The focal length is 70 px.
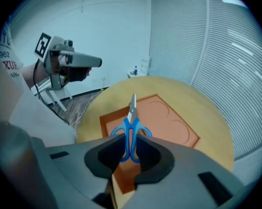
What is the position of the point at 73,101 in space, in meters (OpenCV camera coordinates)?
(-1.670, -0.082, 1.558)

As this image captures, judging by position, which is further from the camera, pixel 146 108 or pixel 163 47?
pixel 163 47

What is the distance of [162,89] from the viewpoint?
1.505ft

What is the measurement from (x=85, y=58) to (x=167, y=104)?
11.53 inches

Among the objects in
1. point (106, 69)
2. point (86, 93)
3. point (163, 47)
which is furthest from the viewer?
point (86, 93)

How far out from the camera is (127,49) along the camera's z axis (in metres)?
1.278

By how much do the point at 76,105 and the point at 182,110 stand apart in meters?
2.073

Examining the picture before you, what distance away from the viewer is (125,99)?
0.381 metres

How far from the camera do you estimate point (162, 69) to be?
3.389 ft

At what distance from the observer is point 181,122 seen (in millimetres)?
184

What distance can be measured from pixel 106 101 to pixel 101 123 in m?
0.159

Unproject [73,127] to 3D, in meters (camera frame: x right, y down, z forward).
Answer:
(-1.177, 0.465, 1.060)

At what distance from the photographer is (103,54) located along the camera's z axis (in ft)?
3.983

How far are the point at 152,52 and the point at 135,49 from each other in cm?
46.9

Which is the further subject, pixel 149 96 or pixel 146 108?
pixel 149 96

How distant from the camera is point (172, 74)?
34.32 inches

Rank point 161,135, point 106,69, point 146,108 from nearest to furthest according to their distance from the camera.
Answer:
point 161,135
point 146,108
point 106,69

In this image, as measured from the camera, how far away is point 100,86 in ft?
5.733

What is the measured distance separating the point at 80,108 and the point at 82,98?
1.266ft

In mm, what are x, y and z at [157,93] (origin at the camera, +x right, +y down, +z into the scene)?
(180, -76, 420)

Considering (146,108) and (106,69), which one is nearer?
(146,108)

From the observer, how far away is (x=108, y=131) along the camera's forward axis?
244mm

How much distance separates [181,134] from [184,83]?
68.7cm
